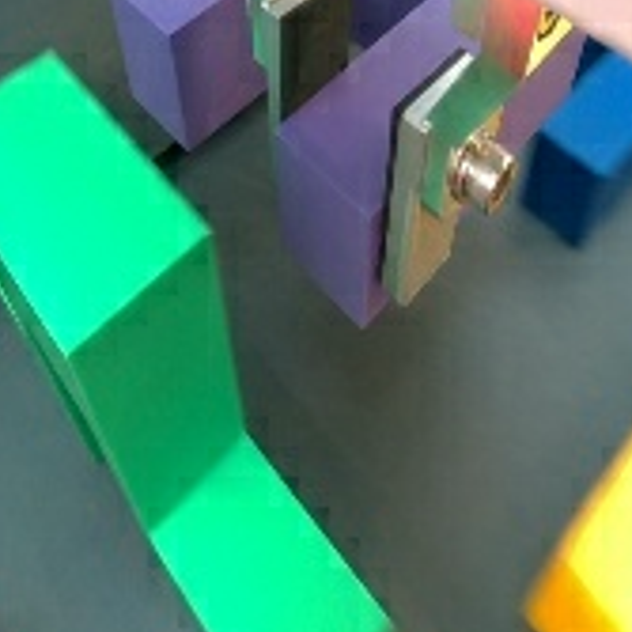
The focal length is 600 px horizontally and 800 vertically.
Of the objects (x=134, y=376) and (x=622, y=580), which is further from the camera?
(x=622, y=580)

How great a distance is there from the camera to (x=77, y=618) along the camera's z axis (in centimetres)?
17.4

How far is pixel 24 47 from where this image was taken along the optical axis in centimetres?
22.9

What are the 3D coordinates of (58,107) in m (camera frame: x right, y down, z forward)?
(-0.054, -0.033, 0.126)

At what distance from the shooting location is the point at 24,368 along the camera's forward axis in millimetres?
216

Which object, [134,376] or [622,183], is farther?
[622,183]

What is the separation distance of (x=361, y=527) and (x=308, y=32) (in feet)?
0.363

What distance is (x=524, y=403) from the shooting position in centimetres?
20.5

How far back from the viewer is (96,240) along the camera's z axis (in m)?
0.108

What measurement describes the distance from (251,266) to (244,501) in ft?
0.348

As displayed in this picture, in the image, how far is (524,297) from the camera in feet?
0.742

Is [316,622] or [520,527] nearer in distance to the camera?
[316,622]

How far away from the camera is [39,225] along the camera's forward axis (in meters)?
0.110

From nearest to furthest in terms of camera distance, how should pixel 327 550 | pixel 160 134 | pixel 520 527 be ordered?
pixel 327 550 → pixel 520 527 → pixel 160 134

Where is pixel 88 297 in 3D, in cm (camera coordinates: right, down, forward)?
(-3.9, -0.2, 10.2)

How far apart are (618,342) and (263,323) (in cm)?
13.1

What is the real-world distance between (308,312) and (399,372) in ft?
0.128

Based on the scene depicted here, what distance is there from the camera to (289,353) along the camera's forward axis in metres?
0.216

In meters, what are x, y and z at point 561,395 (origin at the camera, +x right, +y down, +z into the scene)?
(0.086, 0.021, 0.206)

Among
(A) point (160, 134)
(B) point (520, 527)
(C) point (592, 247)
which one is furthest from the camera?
(A) point (160, 134)

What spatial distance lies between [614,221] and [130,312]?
0.212 metres

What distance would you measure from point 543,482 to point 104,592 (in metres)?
0.140

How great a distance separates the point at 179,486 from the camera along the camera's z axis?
0.456 feet
